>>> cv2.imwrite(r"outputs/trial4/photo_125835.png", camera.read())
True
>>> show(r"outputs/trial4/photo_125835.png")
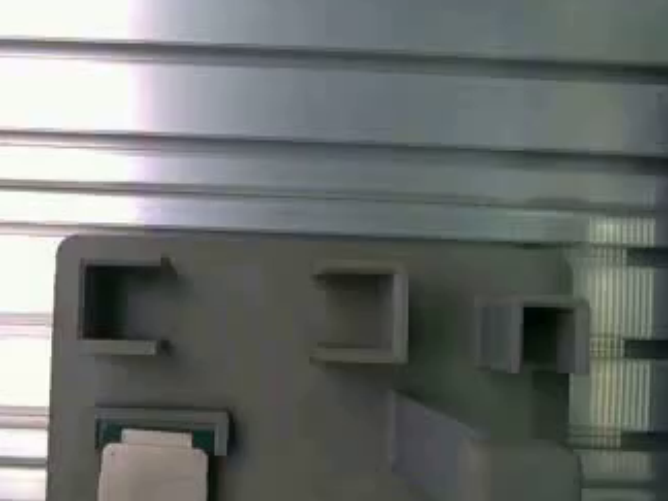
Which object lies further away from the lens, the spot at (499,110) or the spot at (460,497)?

the spot at (499,110)

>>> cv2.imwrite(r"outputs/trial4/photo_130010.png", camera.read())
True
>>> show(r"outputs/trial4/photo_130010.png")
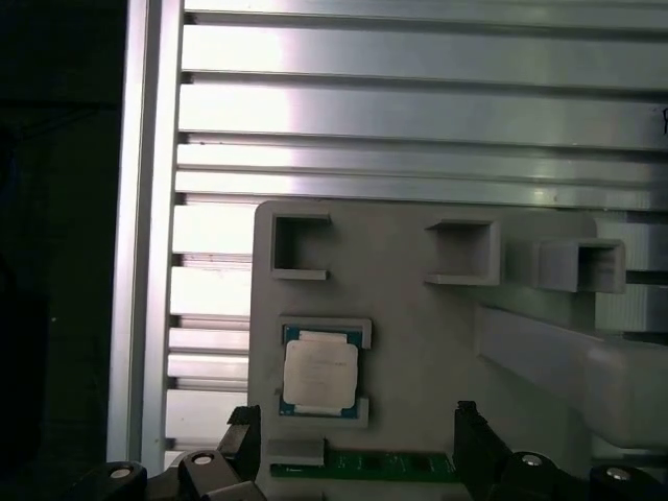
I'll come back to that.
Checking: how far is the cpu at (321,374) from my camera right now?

245 mm

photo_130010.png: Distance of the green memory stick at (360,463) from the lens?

244 mm

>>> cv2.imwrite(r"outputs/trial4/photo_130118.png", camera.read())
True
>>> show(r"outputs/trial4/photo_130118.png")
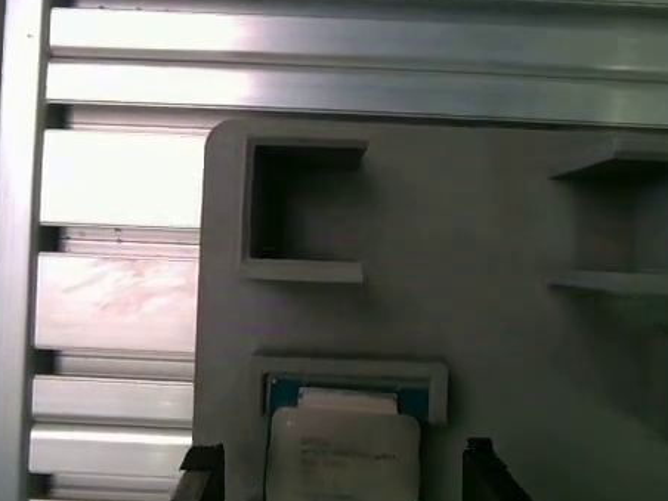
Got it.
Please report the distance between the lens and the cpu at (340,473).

168 mm

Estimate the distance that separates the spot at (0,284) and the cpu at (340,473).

123 mm

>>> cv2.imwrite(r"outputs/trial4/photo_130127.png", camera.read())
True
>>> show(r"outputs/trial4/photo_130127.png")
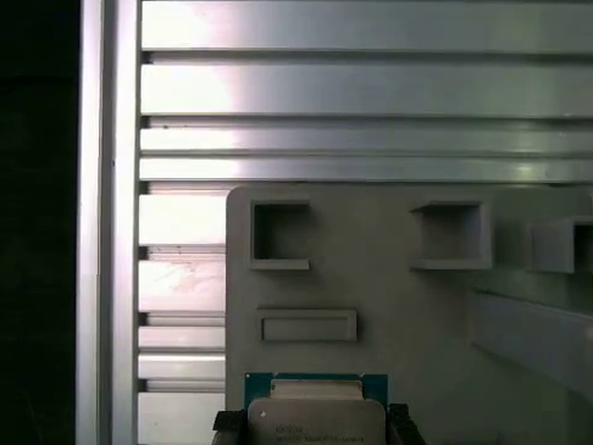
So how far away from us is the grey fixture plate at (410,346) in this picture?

283 mm

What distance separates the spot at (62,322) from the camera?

1103 mm

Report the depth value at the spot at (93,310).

287 mm

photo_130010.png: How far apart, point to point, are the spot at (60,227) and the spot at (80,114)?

307 mm

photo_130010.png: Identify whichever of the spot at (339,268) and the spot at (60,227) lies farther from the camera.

the spot at (60,227)

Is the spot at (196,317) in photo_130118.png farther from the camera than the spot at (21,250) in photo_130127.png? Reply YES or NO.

NO

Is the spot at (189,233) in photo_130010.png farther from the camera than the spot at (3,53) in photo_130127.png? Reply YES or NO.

NO

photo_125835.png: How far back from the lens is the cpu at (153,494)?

317 mm

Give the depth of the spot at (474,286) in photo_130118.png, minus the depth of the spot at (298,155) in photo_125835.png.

-173 mm

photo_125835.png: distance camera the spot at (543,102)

372 mm

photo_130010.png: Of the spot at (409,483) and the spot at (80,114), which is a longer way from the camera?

the spot at (80,114)

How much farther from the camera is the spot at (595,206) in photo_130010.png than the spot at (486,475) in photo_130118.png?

137 mm

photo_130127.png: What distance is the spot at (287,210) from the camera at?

280 mm

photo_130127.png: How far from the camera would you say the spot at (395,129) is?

299 mm

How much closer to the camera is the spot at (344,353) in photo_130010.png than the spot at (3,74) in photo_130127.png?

875 mm

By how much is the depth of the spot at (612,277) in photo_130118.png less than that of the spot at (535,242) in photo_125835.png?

217 mm

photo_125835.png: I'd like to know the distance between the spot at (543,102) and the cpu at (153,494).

235 mm

